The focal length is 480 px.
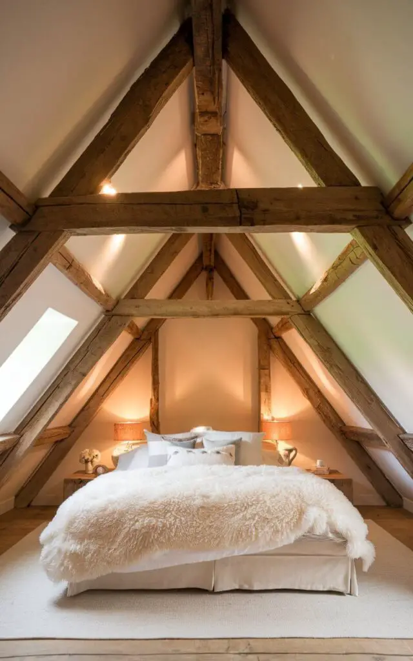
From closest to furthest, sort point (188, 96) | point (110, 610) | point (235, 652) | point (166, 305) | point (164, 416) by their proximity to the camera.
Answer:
point (235, 652), point (110, 610), point (188, 96), point (166, 305), point (164, 416)

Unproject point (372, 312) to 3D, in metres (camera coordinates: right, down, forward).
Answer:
(1.10, -0.12, 3.17)

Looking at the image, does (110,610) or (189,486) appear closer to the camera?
(110,610)

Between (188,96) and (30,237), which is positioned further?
(188,96)

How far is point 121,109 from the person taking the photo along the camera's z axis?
8.79 feet

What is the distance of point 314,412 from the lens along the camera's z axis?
5734 millimetres

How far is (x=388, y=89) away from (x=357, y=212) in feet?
1.93

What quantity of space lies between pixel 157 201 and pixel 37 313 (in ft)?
3.97

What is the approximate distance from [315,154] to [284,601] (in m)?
2.55

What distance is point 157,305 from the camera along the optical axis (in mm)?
4383

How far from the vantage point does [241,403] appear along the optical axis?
5.88 m

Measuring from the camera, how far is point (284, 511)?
2975 mm

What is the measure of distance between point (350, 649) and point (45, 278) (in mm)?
2562

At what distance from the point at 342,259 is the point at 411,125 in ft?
3.81

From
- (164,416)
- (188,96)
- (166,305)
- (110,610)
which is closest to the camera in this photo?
(110,610)

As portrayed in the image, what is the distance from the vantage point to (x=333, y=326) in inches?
156

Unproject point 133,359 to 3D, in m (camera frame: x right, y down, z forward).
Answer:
(-0.85, 0.34, 5.62)

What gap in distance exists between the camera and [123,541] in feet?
9.33

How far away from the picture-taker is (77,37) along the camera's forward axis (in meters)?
2.09

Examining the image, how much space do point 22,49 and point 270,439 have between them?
4.54 metres

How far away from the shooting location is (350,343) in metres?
3.82

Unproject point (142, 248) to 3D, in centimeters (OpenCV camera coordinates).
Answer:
(-55, -71, 414)
